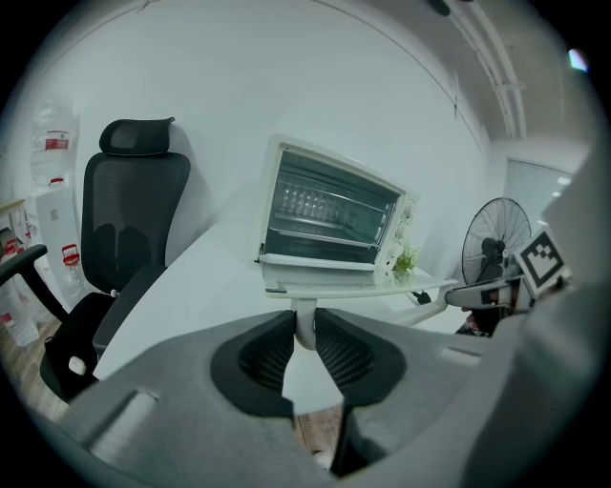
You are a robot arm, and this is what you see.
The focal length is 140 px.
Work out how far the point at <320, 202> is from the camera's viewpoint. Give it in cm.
53.6

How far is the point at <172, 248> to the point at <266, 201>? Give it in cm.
62.1

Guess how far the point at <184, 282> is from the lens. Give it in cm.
20.6

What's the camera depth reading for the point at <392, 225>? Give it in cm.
35.5

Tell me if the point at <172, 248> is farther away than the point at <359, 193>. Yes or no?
Yes.

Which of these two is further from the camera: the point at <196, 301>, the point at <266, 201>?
point at <266, 201>

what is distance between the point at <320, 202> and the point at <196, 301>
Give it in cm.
48.5

